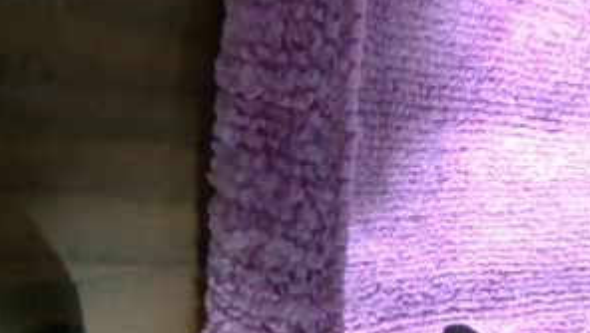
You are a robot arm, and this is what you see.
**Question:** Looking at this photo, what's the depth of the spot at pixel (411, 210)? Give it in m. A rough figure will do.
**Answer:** 0.12 m

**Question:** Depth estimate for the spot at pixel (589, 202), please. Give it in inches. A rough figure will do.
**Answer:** 6 in

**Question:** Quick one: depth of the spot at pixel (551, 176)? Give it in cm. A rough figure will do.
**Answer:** 14 cm

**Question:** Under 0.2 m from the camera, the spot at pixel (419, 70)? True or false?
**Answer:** True

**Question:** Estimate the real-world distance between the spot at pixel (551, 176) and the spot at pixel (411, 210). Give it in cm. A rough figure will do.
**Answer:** 4 cm

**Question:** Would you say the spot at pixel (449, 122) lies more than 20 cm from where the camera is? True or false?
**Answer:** False

